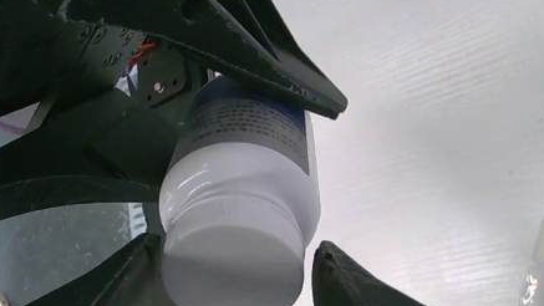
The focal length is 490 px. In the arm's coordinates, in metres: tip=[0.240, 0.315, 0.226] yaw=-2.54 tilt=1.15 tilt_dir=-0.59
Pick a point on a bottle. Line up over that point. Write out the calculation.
Bottle: pixel (239, 208)
Spot straight below the gripper: (234, 248)
Gap right in the image ≈ 0.016 m
Gap up in the image ≈ 0.011 m
Image right, in the arm's axes = (cos(yaw), sin(yaw)) = (cos(-2.54), sin(-2.54)) = (-0.824, -0.566)
Image up, in the arm's axes = (-sin(yaw), cos(yaw)) = (0.566, -0.824)
Move = gap right * image right + gap up * image up = 0.016 * (-0.824, -0.566) + 0.011 * (0.566, -0.824) = (-0.007, -0.018) m
New position = tip + move = (0.240, 0.315) + (-0.007, -0.018) = (0.233, 0.297) m
Distance to move = sqrt((-0.007)^2 + (-0.018)^2) = 0.019 m
Lined up already (within 0.02 m)? 0.019 < 0.02, so yes
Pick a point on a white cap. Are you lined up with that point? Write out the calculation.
White cap: pixel (234, 249)
Spot straight below the gripper: (234, 248)
Gap right in the image ≈ 0.016 m
Gap up in the image ≈ 0.000 m
Image right, in the arm's axes = (cos(yaw), sin(yaw)) = (cos(-2.54), sin(-2.54)) = (-0.824, -0.566)
Image up, in the arm's axes = (-sin(yaw), cos(yaw)) = (0.566, -0.824)
Move = gap right * image right + gap up * image up = 0.016 * (-0.824, -0.566) + 0.000 * (0.566, -0.824) = (-0.013, -0.009) m
New position = tip + move = (0.240, 0.315) + (-0.013, -0.009) = (0.227, 0.306) m
Distance to move = sqrt((-0.013)^2 + (-0.009)^2) = 0.016 m
Lined up (within 0.02 m)? 0.016 < 0.02, so yes
